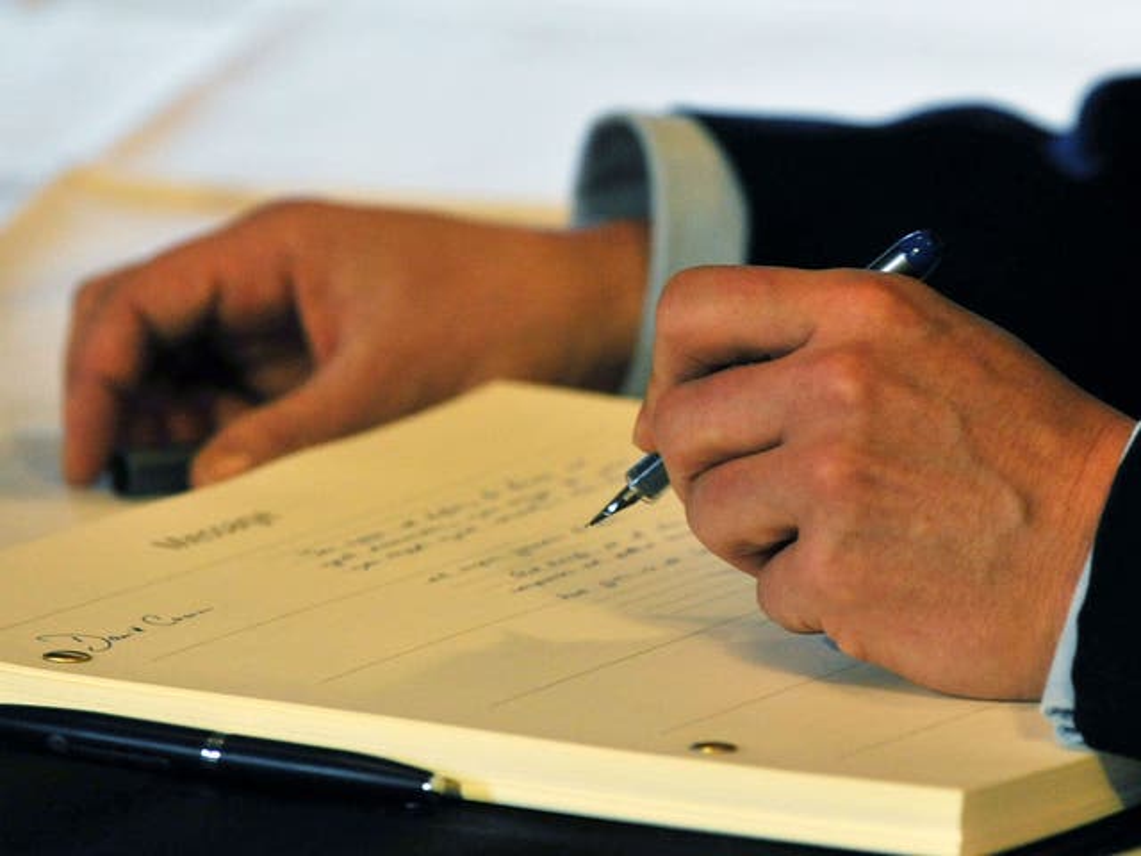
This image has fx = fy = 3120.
Is the black pen @ (651, 466) nearer to the camera than the shirt cuff @ (667, 200), or the other way round?
black pen
